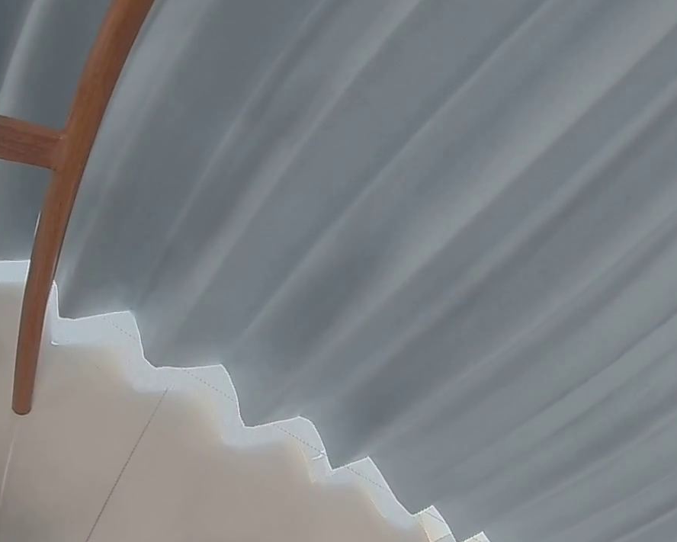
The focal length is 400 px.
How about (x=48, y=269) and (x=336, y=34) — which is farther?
(x=336, y=34)

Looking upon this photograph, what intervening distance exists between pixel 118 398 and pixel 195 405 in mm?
143

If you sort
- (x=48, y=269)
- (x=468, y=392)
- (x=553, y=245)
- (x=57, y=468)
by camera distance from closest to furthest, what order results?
(x=48, y=269) < (x=57, y=468) < (x=553, y=245) < (x=468, y=392)

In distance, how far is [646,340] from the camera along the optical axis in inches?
22.45

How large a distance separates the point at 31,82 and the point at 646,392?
3.708 feet

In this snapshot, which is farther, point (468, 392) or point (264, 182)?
point (468, 392)

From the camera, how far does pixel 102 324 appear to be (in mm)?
639

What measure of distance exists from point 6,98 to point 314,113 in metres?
0.424

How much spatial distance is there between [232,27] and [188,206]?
27.0 centimetres

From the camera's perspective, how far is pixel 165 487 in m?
0.484

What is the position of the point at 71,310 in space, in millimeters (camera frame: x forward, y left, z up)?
(569, 437, -45)

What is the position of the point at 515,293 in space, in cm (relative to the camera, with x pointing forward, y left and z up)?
(59.3, -27.4, -2.6)

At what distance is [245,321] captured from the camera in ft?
2.181

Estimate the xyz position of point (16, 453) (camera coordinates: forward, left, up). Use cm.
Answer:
(37.6, 41.9, -21.1)

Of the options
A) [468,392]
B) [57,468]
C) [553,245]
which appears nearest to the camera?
[57,468]

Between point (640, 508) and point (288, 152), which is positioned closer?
point (288, 152)

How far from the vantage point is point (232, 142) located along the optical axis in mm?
568

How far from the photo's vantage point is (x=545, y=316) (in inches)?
21.66

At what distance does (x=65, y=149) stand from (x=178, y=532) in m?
0.491

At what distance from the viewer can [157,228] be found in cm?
58.9

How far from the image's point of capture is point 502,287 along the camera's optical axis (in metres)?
0.610

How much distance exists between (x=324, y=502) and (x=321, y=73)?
70.4cm

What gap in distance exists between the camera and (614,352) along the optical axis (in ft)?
1.945
